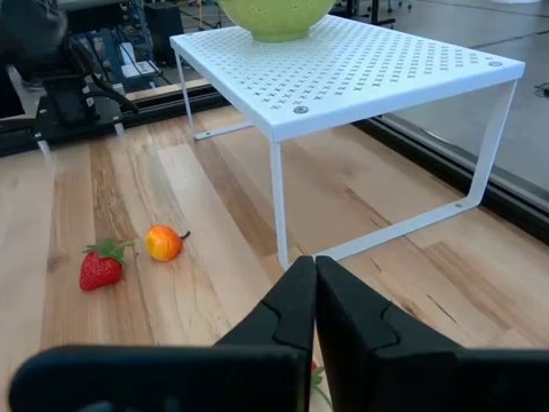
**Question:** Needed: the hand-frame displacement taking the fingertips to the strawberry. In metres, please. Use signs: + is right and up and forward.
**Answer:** (-0.158, -0.099, +0.168)

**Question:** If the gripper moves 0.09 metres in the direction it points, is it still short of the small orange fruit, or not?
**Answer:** Yes

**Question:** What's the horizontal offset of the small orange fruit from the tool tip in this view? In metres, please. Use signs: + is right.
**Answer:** -0.116

